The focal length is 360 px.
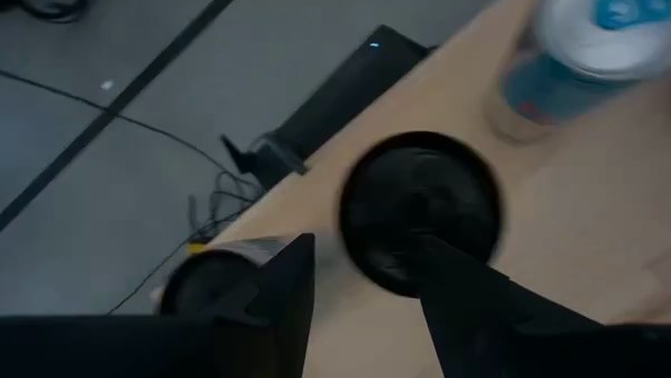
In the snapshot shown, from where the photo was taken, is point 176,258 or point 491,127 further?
point 176,258

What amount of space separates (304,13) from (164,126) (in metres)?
0.697

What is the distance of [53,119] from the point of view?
5.184 feet

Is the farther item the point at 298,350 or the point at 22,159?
the point at 22,159

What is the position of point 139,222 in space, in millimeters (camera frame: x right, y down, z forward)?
(-787, 136, 1448)

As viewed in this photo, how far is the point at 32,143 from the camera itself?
63.21 inches

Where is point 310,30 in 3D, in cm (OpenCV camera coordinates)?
(-9.0, -57.3, 130.5)

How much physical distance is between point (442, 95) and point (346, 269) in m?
0.149

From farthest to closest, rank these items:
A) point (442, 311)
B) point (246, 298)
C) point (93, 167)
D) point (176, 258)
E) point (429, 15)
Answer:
point (93, 167), point (176, 258), point (429, 15), point (442, 311), point (246, 298)

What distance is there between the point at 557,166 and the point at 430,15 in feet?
3.737

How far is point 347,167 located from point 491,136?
107 millimetres

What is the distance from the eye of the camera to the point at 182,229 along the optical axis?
1.400 m

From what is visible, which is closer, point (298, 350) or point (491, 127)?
point (298, 350)

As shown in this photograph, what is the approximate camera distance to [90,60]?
1543 millimetres

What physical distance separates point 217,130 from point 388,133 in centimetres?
122.6

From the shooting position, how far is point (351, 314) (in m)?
0.274

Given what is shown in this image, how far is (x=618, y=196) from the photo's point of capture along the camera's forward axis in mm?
234

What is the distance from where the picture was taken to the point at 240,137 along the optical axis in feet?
4.452

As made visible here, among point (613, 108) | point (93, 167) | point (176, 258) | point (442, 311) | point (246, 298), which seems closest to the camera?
point (246, 298)

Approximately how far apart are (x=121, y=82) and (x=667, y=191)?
68.30 inches

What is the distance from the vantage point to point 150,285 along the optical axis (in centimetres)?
141.4

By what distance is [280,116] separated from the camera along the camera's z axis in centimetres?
132.3

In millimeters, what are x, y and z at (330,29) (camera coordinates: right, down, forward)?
(-17, -570, 1288)
